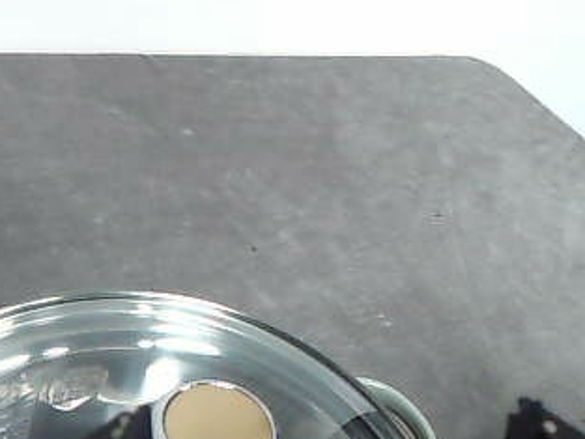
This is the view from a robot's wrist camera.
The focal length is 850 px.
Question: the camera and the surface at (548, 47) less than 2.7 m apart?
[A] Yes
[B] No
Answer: [A] Yes

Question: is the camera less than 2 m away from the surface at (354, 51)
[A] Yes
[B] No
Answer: [A] Yes

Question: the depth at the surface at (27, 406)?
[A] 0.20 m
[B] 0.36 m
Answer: [B] 0.36 m

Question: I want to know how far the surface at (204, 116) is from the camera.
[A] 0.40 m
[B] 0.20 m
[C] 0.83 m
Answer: [C] 0.83 m

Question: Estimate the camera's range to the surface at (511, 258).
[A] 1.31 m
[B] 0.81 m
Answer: [B] 0.81 m

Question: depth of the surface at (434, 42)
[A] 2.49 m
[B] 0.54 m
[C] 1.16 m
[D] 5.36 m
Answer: [C] 1.16 m

